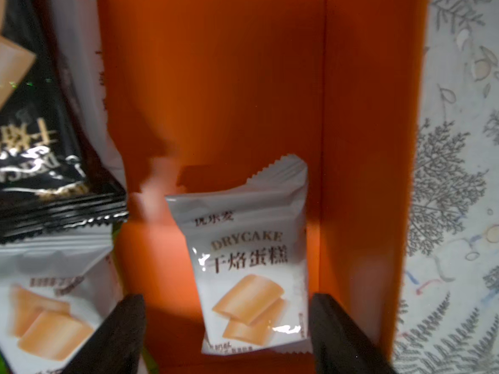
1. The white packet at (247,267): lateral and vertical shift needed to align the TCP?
0.7 cm to the right / 0.2 cm up
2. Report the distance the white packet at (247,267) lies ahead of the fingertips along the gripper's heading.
about 1.5 cm
